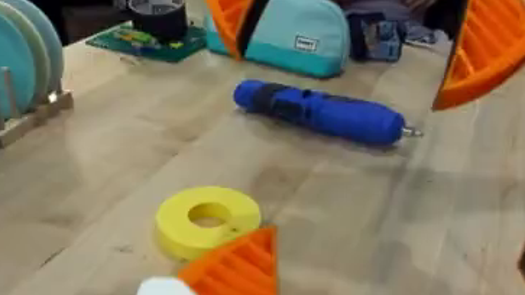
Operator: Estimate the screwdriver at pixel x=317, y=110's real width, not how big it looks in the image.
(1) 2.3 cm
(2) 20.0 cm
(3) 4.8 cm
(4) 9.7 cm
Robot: (3) 4.8 cm
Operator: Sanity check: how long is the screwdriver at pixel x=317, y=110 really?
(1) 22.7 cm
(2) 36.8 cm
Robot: (1) 22.7 cm
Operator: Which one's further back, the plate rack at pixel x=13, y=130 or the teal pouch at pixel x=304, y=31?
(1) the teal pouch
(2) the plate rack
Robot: (1) the teal pouch
